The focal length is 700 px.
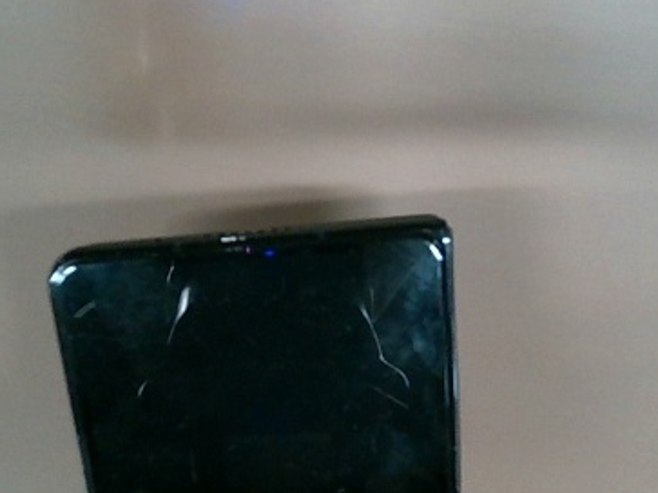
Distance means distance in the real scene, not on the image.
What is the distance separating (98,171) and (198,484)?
0.229ft

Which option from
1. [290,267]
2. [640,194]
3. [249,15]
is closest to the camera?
[290,267]

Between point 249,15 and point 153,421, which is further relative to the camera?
point 249,15

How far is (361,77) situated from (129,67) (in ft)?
0.154

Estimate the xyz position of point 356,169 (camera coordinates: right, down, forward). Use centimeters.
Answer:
(0.6, -1.6, 15.6)

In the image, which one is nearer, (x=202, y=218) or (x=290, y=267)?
(x=290, y=267)

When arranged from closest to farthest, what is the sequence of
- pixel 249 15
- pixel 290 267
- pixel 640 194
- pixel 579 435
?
1. pixel 290 267
2. pixel 249 15
3. pixel 640 194
4. pixel 579 435

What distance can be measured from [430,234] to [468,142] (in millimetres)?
49

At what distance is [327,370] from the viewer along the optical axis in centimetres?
11.8

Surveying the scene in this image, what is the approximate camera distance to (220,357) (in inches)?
4.63

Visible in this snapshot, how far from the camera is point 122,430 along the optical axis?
0.393 ft

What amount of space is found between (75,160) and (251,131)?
37mm

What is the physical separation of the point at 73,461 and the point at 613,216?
0.479 ft

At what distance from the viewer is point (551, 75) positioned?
6.06 inches

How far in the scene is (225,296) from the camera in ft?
0.380

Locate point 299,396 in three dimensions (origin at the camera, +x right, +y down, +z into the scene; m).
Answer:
(-0.005, 0.026, 0.118)

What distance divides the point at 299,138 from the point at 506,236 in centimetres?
5.4

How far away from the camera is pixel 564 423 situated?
0.186 meters

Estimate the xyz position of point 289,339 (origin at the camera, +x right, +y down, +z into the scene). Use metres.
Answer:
(-0.007, 0.016, 0.117)

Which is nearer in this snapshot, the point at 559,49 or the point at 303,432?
the point at 303,432

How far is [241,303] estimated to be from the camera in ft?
0.381

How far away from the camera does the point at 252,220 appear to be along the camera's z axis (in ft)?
0.518

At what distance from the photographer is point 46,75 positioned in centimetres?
14.4
